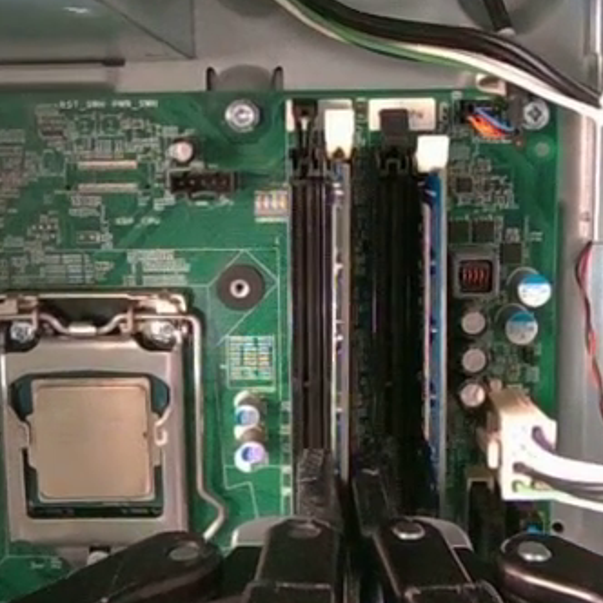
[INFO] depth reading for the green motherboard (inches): 7
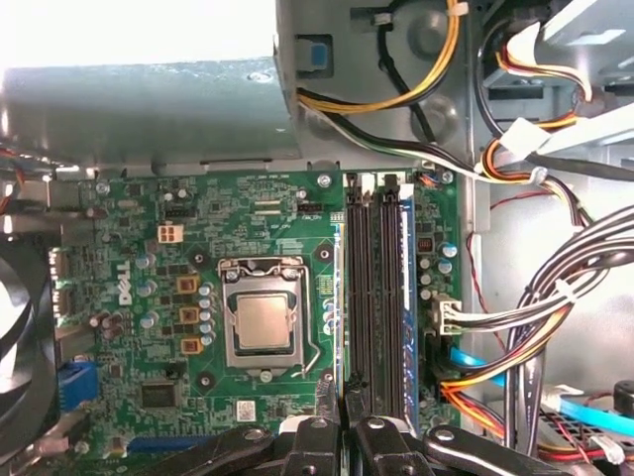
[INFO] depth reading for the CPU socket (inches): 9
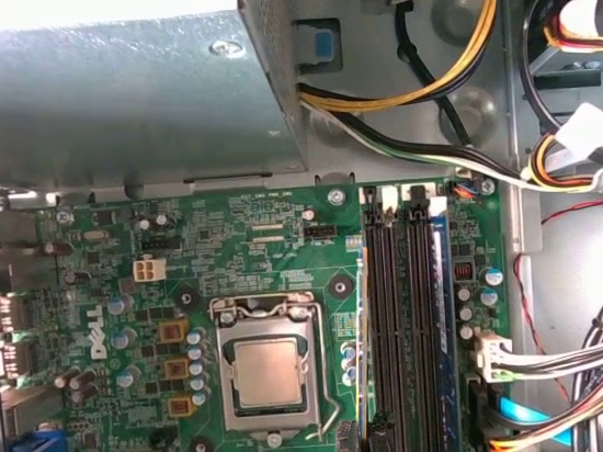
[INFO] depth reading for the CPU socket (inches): 8
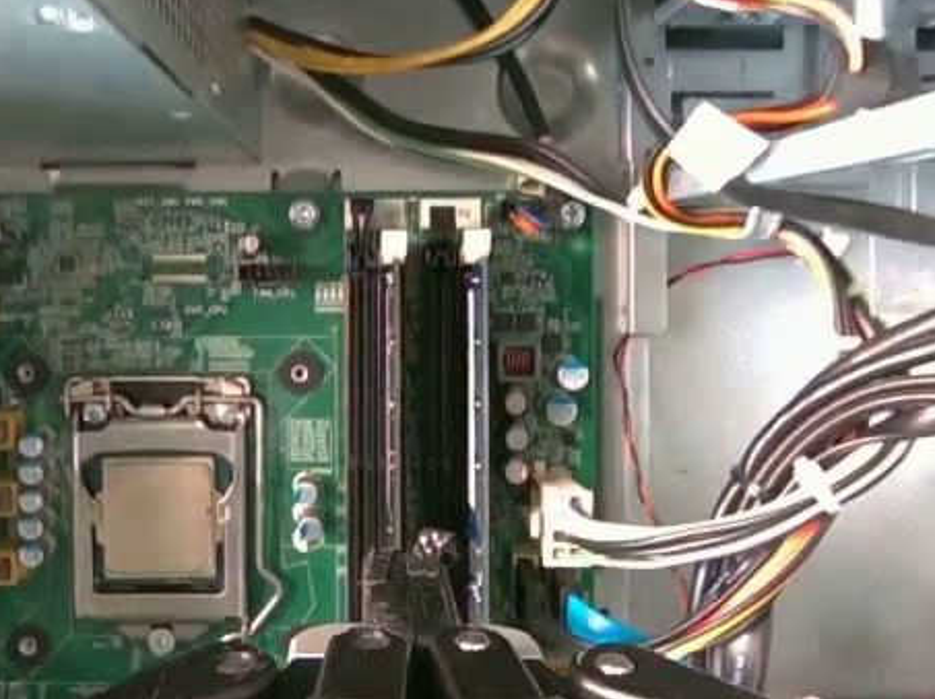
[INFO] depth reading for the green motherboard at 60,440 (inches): 9
